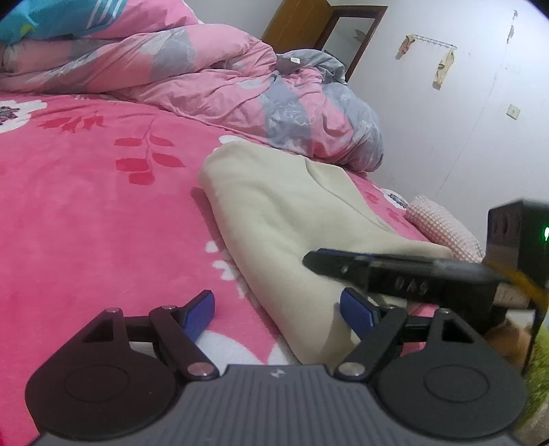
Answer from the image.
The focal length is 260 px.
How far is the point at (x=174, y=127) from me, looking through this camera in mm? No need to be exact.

Around 464 millimeters.

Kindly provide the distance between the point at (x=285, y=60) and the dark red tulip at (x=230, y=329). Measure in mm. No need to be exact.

I can't tell, because I don't see any dark red tulip.

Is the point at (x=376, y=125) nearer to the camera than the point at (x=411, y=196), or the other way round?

Looks like the point at (x=376, y=125).

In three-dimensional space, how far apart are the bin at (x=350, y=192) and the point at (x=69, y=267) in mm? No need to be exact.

I can't find the bin in this picture.

